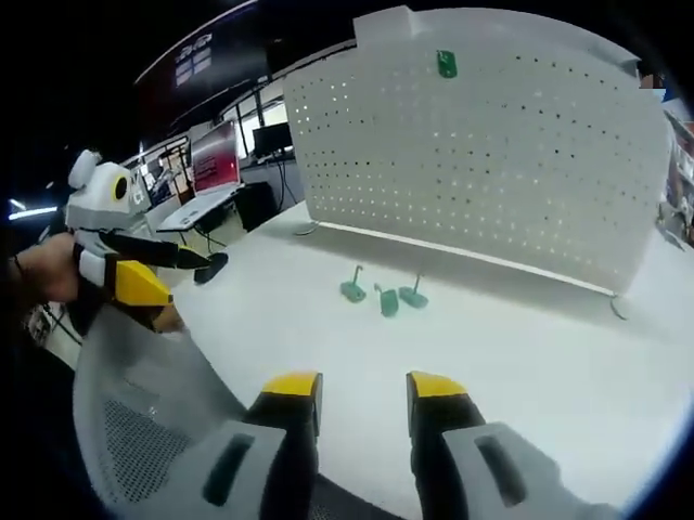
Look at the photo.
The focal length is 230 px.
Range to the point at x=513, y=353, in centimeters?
approximately 21.0 cm
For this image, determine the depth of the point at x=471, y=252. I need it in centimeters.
approximately 36.6 cm
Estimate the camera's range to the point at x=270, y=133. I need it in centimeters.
approximately 242.4 cm
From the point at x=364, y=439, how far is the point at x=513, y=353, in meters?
approximately 0.188 m
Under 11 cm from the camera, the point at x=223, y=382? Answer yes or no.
no
